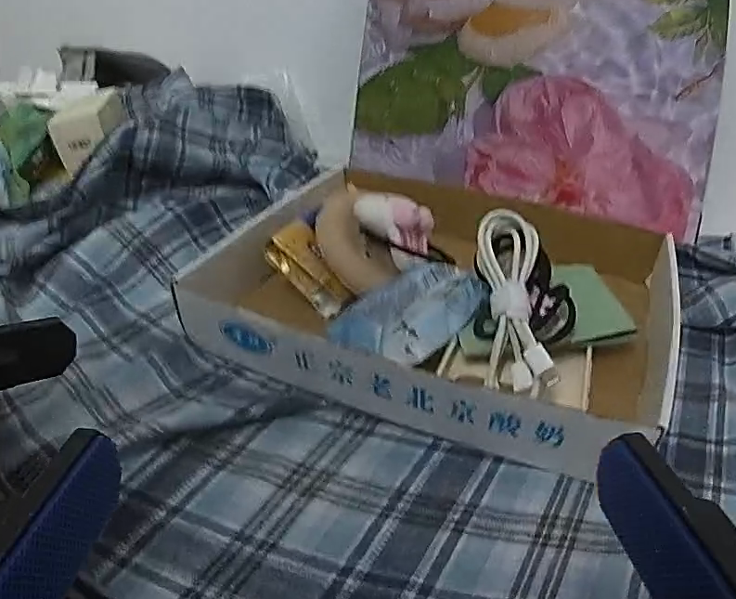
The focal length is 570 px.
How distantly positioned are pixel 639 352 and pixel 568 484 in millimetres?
105

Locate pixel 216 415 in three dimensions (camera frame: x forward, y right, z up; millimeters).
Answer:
(247, -68, -53)

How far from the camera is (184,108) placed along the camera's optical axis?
0.47 m

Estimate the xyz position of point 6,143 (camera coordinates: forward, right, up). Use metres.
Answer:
(0.431, -0.328, 0.138)

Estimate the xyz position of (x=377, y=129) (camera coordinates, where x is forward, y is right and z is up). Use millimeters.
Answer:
(471, 8, 144)

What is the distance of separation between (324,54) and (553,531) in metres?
0.48

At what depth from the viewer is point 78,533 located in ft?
0.27

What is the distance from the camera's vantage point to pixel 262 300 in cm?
33.5

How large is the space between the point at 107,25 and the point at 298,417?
2.195ft

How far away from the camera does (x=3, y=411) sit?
0.812ft

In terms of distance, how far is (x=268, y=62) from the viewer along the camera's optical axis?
22.34 inches

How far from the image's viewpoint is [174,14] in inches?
23.56

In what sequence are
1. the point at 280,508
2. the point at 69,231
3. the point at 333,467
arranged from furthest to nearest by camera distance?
1. the point at 69,231
2. the point at 333,467
3. the point at 280,508

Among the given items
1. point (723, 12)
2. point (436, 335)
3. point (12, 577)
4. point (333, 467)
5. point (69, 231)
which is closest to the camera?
point (12, 577)

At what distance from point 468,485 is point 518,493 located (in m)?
0.02

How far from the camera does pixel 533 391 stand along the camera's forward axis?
0.26m

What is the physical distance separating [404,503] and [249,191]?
30.5cm

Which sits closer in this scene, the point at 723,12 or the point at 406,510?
the point at 406,510

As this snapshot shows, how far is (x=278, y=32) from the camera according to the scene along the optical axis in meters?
0.54

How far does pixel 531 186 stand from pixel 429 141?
9.2 cm

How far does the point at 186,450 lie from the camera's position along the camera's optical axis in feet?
0.79

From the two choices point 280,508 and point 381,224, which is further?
point 381,224

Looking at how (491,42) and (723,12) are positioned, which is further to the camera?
(491,42)
